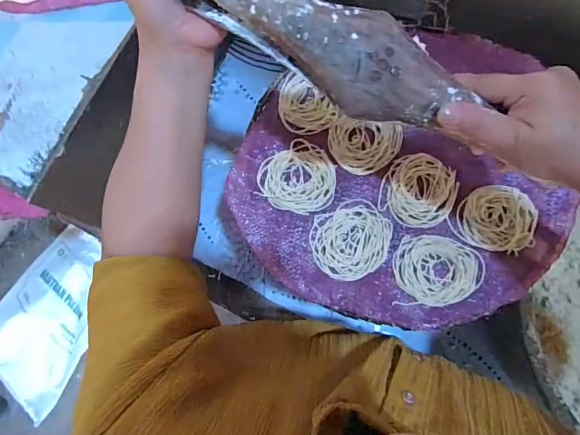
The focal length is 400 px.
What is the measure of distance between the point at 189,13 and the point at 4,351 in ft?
4.799

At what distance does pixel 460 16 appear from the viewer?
69.5cm

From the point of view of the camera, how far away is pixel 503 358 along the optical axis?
1.939 ft

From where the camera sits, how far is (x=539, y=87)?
0.270 meters

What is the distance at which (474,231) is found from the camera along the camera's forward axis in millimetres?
424

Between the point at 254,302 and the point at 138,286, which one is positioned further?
the point at 254,302

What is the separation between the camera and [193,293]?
314mm

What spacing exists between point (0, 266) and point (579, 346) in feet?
5.329

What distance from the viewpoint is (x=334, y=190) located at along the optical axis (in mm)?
434

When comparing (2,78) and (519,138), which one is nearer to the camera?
(519,138)

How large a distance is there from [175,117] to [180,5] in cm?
7.9

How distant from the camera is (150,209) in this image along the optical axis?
1.079 ft

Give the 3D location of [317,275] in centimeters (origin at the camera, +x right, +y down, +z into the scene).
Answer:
(2.8, 6.0, 41.4)

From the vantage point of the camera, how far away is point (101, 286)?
32.5cm

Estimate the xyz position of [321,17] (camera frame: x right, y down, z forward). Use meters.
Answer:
(0.020, -0.132, 0.266)

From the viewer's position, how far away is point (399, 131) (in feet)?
1.460

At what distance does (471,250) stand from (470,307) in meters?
0.056

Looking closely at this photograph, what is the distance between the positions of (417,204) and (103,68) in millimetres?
364

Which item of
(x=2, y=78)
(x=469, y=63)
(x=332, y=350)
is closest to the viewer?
(x=332, y=350)

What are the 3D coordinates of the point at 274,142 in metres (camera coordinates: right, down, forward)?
(-0.017, -0.082, 0.440)

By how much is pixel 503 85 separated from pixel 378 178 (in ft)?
0.559

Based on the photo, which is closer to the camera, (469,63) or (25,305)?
(469,63)

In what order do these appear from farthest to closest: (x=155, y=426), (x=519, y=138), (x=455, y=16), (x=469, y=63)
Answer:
(x=455, y=16) > (x=469, y=63) > (x=519, y=138) > (x=155, y=426)
